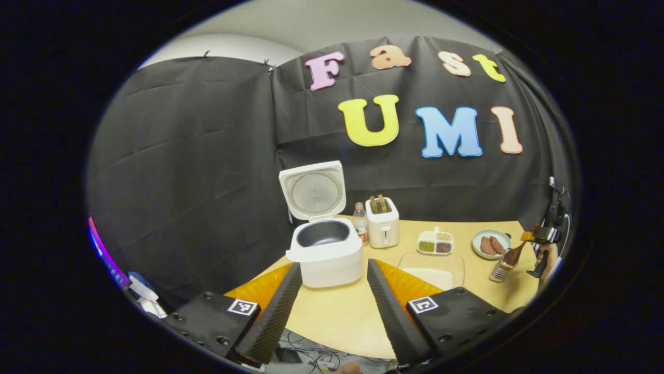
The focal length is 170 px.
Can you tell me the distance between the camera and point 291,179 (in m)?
0.64

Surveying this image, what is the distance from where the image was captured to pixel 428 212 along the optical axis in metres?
0.89

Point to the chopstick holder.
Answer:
(500, 270)

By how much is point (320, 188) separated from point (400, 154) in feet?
1.68

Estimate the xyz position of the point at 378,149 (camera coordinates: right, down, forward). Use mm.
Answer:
(263, -261, 896)

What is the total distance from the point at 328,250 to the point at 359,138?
28.24 inches

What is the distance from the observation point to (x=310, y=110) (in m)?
1.00

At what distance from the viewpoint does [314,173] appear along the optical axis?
0.65 metres

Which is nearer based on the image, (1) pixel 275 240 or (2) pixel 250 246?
(2) pixel 250 246

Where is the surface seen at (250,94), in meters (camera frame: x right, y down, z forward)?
(-0.598, -0.790, 0.902)

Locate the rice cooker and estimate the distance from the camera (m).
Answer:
(325, 250), 0.494 m

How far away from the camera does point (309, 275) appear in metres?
0.48

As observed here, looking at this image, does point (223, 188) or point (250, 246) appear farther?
point (250, 246)

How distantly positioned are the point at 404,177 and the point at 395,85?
2.017 feet

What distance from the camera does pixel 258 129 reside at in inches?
39.77

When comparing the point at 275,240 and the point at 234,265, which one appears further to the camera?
the point at 275,240

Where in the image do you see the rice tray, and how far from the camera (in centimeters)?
[432, 267], 47.4 centimeters

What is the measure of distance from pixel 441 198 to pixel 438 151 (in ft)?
1.02

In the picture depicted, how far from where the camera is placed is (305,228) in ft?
2.29

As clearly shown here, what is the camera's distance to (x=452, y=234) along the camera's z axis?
631 mm
